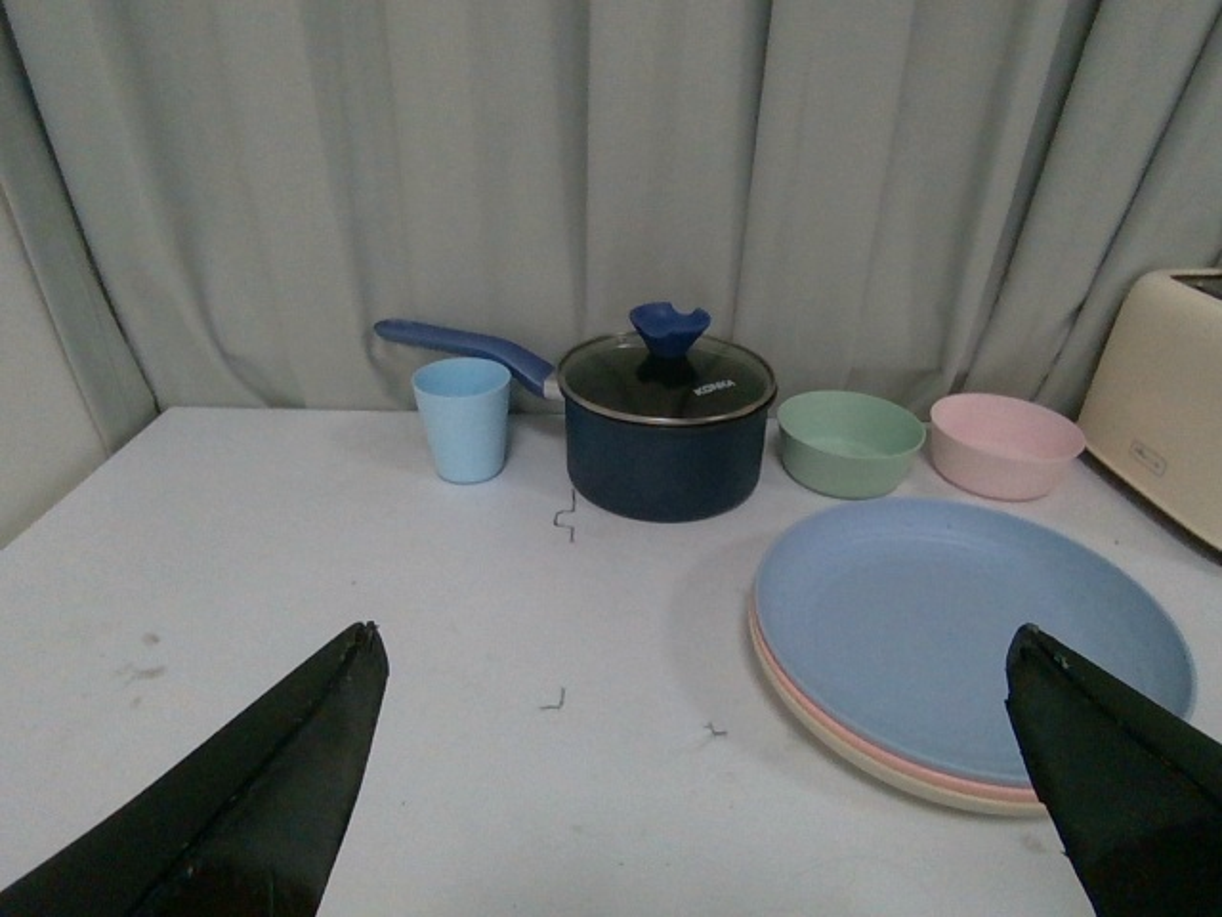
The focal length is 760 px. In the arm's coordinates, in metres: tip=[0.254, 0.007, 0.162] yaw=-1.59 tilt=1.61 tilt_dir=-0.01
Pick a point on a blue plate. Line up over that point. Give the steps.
Blue plate: pixel (892, 602)
Where the gripper would land: below the picture
Error right in the picture ≈ 0.178 m
Error up in the picture ≈ 0.309 m
Picture right, in the arm's axes = (cos(yaw), sin(yaw)) = (cos(-1.59), sin(-1.59)) = (-0.019, -1.000)
Picture up, in the arm's axes = (-sin(yaw), cos(yaw)) = (1.000, -0.019)
Move = error right · picture right + error up · picture up = 0.178 · (-0.019, -1.000) + 0.309 · (1.000, -0.019) = (0.306, -0.184) m
Goal = tip + move = (0.254, 0.007) + (0.306, -0.184) = (0.560, -0.177) m
Length of the move = √(0.306² + (-0.184)²) = 0.357 m
Lined up already (within 0.02 m)? 0.357 ≥ 0.02, so no
